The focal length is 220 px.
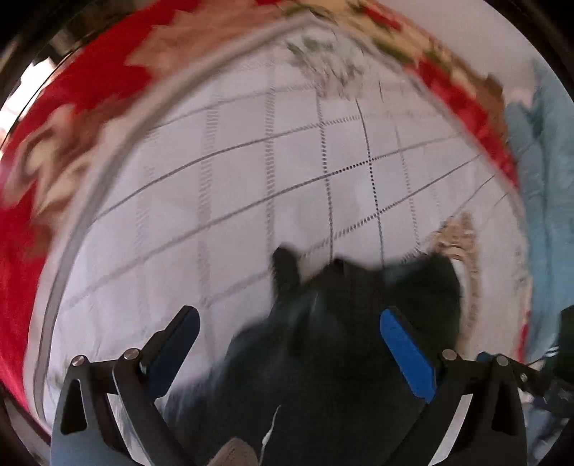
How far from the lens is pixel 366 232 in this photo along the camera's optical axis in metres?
0.220

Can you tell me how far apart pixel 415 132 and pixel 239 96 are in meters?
0.256

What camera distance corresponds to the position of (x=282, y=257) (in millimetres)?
183

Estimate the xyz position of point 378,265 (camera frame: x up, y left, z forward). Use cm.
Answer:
(-2.2, -9.5, 21.9)

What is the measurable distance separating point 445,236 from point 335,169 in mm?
183

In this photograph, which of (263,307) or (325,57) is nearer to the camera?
(263,307)

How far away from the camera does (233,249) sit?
0.615 feet

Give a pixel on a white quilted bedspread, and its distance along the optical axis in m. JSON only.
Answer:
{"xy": [233, 201], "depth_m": 0.193}

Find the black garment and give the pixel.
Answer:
[344,341]

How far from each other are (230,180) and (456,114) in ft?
1.650

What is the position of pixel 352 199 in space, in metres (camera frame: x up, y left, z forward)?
(0.047, -0.067, 0.221)

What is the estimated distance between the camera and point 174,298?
0.169 metres

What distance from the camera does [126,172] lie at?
171 millimetres

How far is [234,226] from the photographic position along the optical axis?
0.624 ft

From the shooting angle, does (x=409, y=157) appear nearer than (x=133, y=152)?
No

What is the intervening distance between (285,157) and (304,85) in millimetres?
121

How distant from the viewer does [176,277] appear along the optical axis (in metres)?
0.173

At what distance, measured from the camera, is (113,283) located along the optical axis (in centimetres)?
15.7
